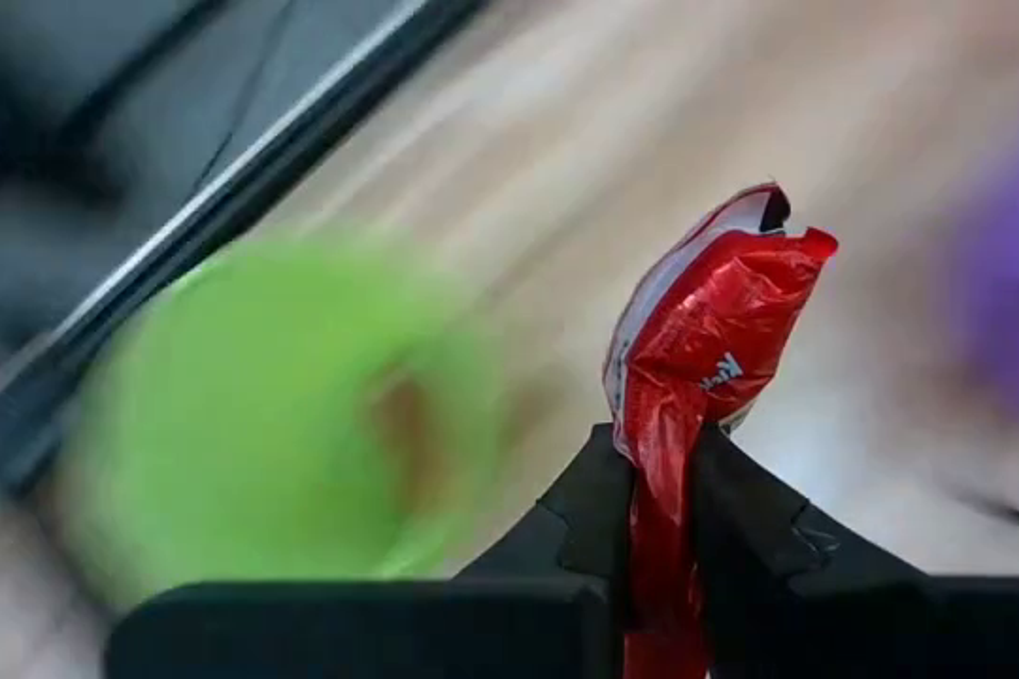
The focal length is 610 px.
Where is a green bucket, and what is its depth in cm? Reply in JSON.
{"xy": [240, 478], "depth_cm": 27.5}
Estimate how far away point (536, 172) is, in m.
0.355
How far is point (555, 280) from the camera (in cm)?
34.5
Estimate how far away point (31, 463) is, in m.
0.350
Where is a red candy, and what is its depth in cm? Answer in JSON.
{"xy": [718, 300], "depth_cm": 9.7}
